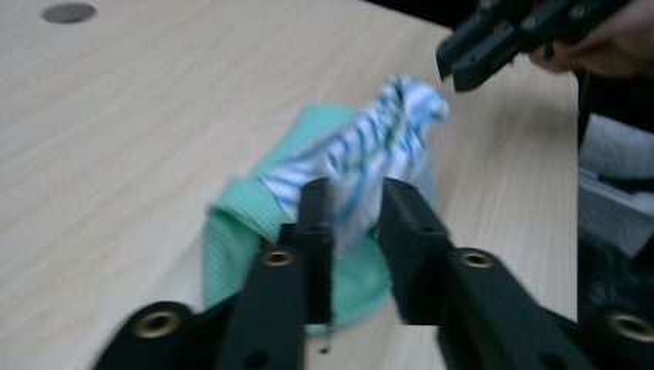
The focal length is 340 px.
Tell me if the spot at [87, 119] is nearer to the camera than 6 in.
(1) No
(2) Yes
(1)
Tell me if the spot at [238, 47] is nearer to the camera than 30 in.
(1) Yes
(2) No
(1)
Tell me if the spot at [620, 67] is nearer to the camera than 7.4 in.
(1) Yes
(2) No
(2)
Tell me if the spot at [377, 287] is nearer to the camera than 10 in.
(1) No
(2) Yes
(2)
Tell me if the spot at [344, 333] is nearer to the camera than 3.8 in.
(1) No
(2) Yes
(1)
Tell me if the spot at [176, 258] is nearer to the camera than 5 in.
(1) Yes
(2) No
(2)
